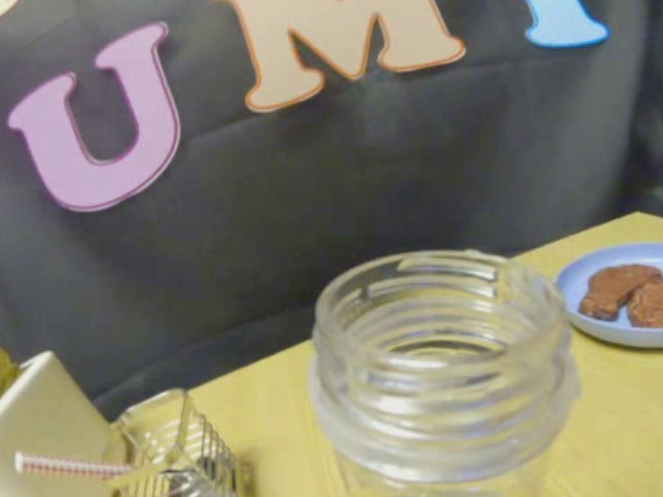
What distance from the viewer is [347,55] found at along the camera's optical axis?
610 mm

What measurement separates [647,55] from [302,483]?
100.7cm

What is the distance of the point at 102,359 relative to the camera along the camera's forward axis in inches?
24.61

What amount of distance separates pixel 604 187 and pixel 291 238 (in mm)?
552

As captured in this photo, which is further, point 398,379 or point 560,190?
point 560,190

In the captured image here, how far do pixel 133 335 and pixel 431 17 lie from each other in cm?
70.0

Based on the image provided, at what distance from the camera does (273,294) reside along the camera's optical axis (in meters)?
0.657

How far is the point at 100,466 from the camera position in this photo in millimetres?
223

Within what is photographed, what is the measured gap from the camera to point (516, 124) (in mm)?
667

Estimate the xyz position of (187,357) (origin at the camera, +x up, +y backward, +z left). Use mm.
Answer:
(-174, -648, 226)

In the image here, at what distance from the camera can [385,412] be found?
0.067 metres

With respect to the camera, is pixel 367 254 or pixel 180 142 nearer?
pixel 180 142

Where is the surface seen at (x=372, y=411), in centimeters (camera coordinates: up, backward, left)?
(-3.0, -6.8, -0.6)

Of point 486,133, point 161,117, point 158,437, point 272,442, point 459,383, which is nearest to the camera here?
point 459,383

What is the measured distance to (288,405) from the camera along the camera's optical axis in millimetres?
388

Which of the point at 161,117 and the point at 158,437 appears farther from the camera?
the point at 161,117

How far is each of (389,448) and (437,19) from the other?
0.730 meters

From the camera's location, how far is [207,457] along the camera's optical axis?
0.280m

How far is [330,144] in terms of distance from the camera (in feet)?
2.075

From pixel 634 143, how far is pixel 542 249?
0.395 m

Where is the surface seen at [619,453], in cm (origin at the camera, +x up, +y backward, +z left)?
(-14.3, -21.1, -17.8)

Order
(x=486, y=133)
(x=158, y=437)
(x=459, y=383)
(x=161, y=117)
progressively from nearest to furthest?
1. (x=459, y=383)
2. (x=158, y=437)
3. (x=161, y=117)
4. (x=486, y=133)

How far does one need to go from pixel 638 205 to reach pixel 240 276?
0.734 metres
